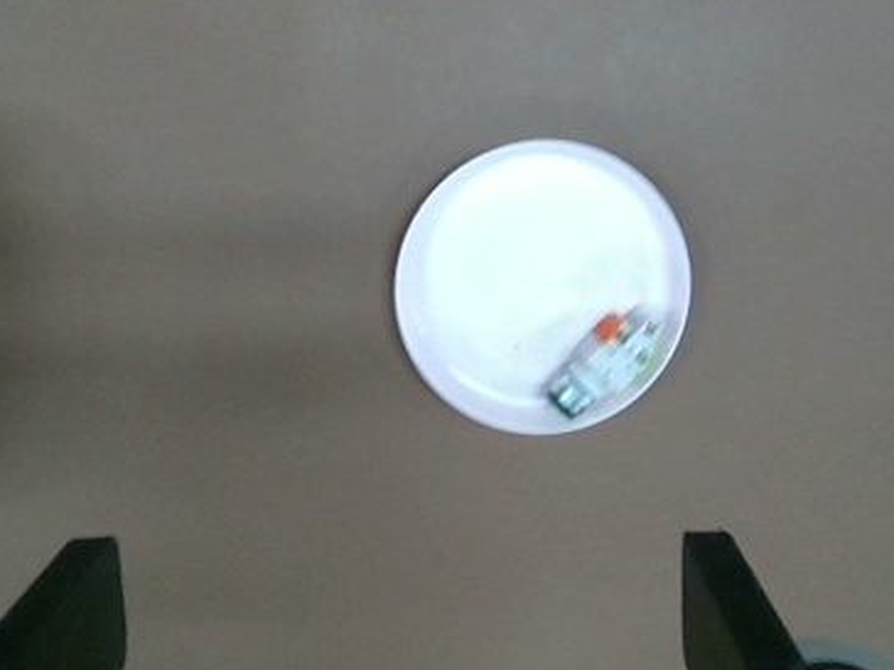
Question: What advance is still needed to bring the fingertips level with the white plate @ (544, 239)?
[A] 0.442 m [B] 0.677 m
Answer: [A]

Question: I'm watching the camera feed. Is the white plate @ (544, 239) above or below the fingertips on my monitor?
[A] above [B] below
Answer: [A]

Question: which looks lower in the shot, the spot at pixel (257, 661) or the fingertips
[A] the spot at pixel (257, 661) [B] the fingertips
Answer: [A]

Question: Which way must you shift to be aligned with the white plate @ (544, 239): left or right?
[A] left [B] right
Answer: [B]

